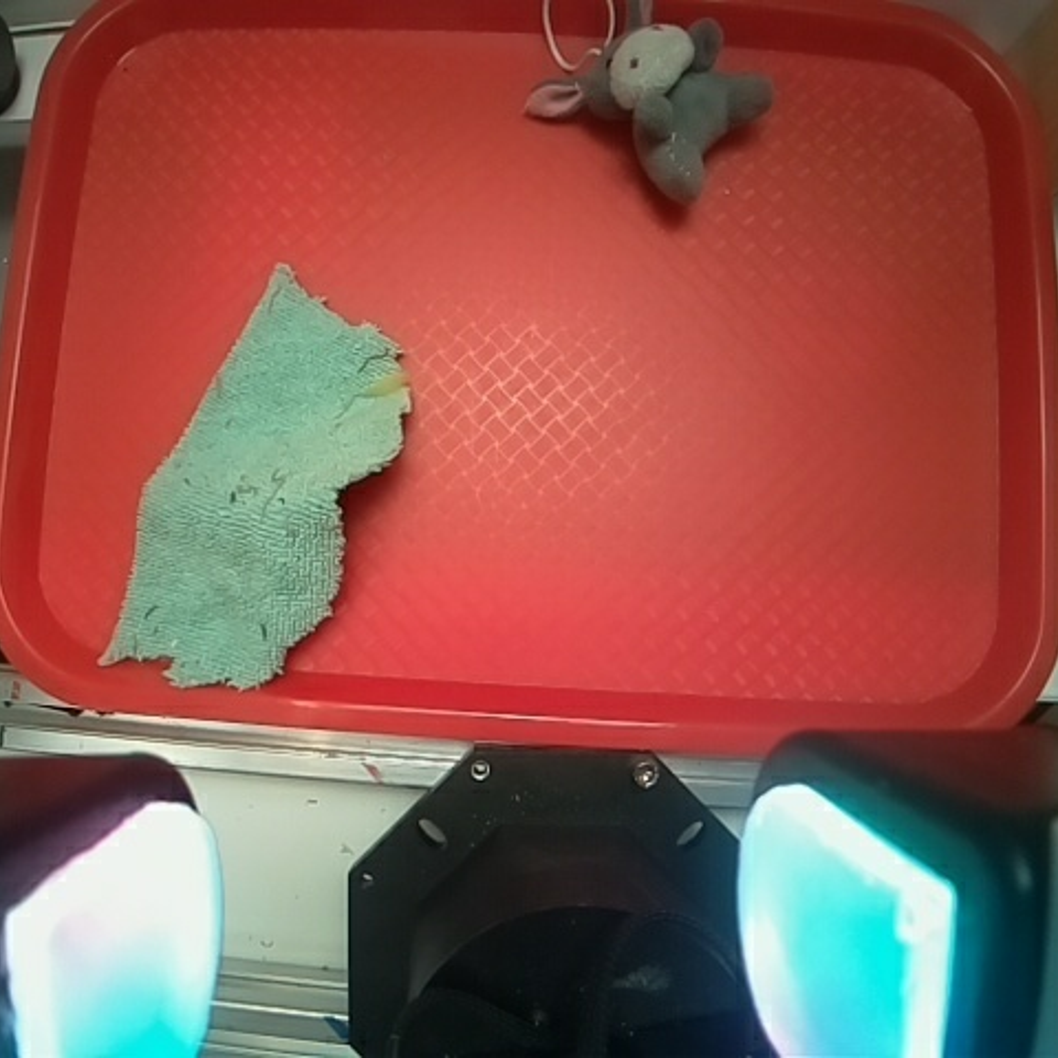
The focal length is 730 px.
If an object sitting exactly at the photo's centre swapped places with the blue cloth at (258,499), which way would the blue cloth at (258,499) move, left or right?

right

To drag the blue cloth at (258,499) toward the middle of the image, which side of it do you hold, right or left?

right

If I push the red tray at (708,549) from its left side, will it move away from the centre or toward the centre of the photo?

away from the centre

